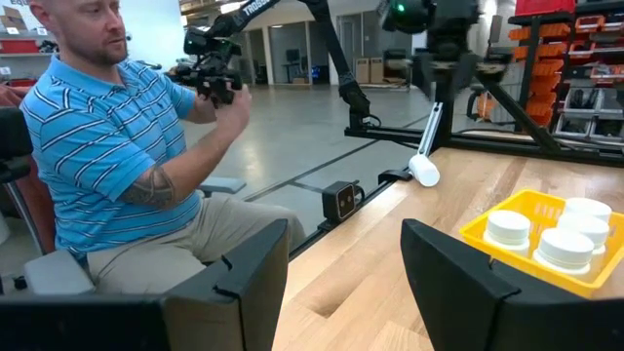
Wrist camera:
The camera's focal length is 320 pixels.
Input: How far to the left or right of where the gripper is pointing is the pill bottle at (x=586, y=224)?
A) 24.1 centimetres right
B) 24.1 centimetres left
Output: A
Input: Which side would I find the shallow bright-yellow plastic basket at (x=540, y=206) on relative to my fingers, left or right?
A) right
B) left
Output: A
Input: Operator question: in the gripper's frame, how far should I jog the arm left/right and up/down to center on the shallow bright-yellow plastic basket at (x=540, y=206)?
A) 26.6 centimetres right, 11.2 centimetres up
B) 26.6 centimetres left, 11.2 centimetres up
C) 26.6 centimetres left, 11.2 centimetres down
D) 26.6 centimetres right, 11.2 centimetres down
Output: D
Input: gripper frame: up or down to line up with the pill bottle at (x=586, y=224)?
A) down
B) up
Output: A
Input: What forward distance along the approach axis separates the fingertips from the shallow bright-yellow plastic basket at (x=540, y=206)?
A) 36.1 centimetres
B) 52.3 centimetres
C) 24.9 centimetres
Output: C
